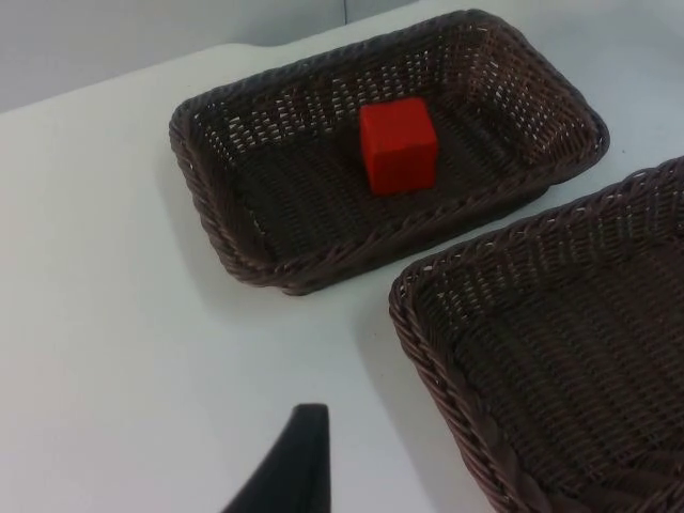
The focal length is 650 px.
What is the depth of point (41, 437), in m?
0.437
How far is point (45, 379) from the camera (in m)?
0.461
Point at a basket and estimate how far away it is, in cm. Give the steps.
Position in the image: (267, 144)
Opposite edges: (200, 213), (564, 79)
Apparent size = sqrt((564 - 200)^2 + (213 - 79)^2) = 388 px
True size ≈ 29.4 cm
Depth = focal length * true size / apparent size = 650 * 29.4 / 388 = 49.3 cm
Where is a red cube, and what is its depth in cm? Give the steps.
Position in the image: (398, 130)
Opposite edges: (392, 102), (406, 190)
Apparent size = sqrt((406 - 392)^2 + (190 - 102)^2) = 89 px
True size ≈ 6.8 cm
Depth = focal length * true size / apparent size = 650 * 6.8 / 89 = 49.7 cm
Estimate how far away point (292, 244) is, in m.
0.496
